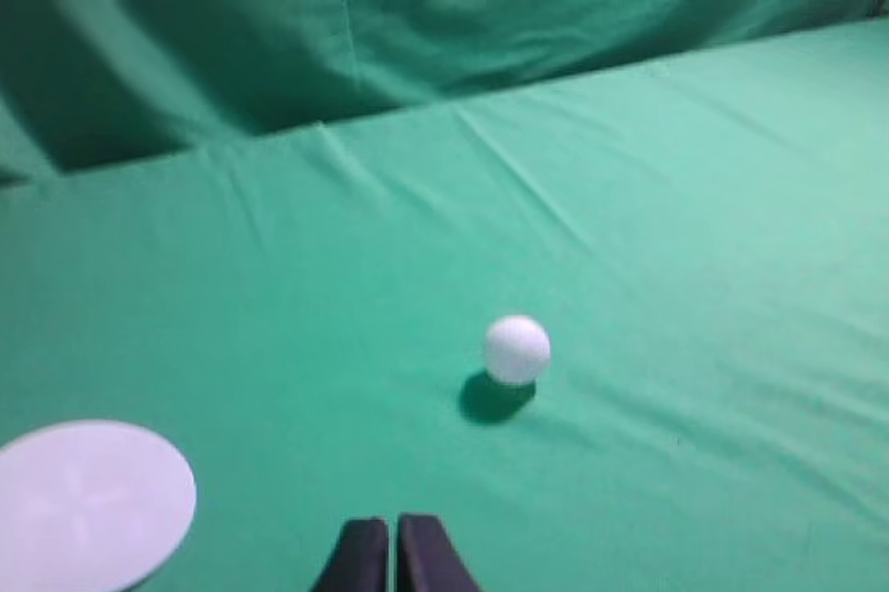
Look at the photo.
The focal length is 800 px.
- Tell me how wide the ball is. I need it in m.
- 0.036 metres.
- Please estimate how far the round white plate at (76, 509) lies from the ball at (517, 340). I need it in m.
- 0.251 metres.
